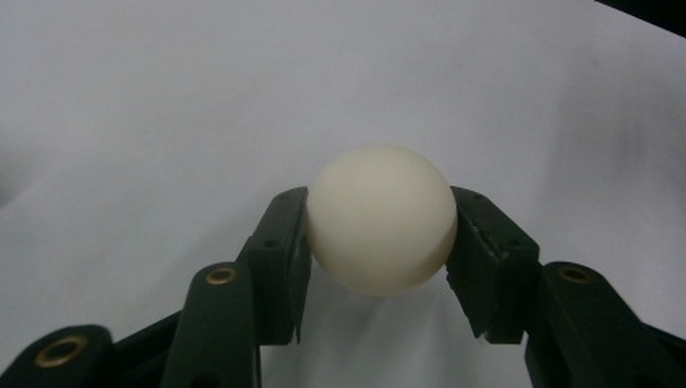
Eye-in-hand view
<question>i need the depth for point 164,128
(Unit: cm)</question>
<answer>14.3</answer>
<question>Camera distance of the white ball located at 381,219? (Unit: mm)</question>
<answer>69</answer>
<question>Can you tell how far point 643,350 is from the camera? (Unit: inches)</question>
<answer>1.9</answer>
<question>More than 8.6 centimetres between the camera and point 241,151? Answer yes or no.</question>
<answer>Yes.</answer>
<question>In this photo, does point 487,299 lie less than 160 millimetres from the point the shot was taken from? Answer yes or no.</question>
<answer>Yes.</answer>
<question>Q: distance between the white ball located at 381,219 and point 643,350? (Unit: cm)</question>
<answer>4.4</answer>
